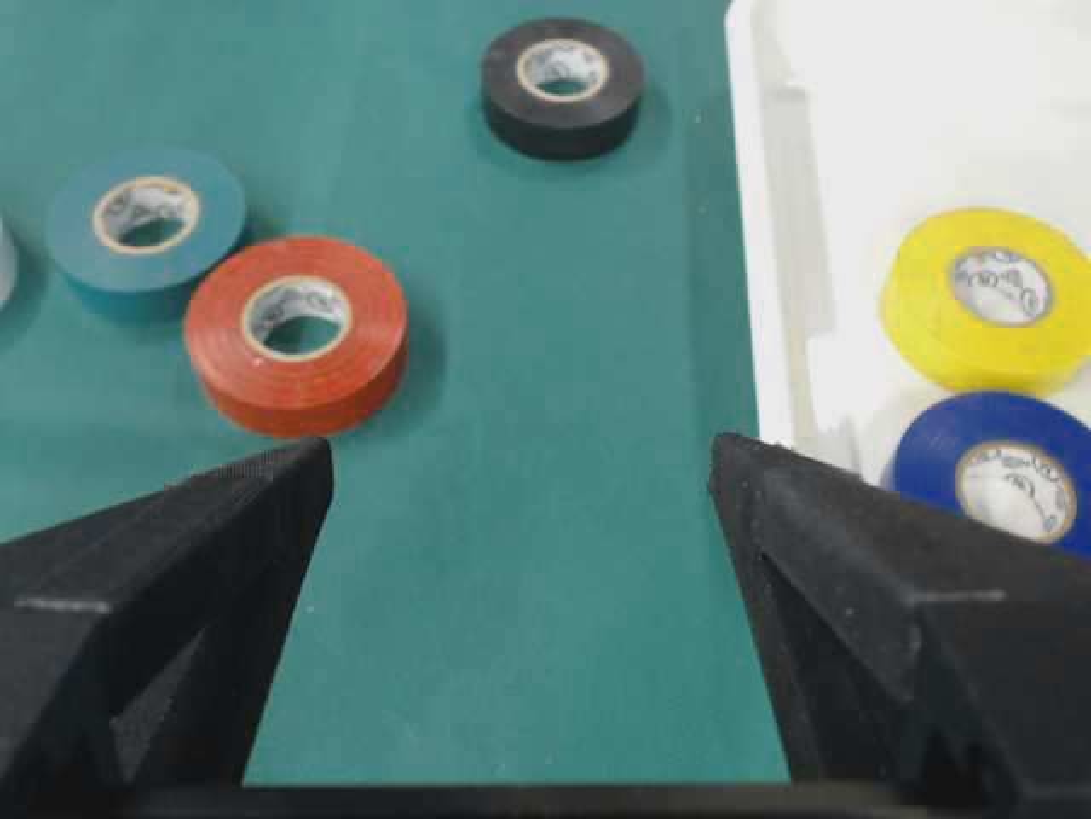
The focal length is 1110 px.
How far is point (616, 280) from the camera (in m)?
0.406
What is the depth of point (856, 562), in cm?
9.9
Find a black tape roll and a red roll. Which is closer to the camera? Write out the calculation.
Black tape roll: pixel (548, 120), depth ≈ 42.4 cm
Red roll: pixel (324, 391), depth ≈ 35.4 cm
Depths: 35.4 < 42.4
Closer to the camera: red roll
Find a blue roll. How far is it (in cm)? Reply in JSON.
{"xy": [142, 222], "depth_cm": 41.1}
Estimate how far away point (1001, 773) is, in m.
0.077
